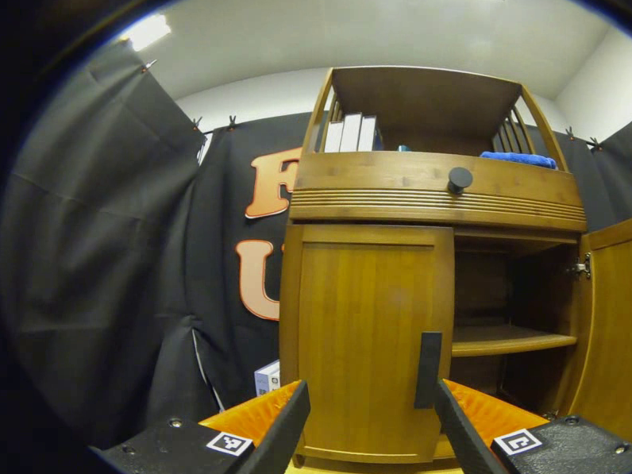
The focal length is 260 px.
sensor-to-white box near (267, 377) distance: 486 mm.
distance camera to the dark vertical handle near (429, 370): 287 mm.
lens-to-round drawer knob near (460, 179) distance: 335 mm.
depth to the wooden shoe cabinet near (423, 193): 382 mm.
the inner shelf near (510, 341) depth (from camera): 313 mm.
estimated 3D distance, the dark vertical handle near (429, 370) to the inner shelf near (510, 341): 184 mm.
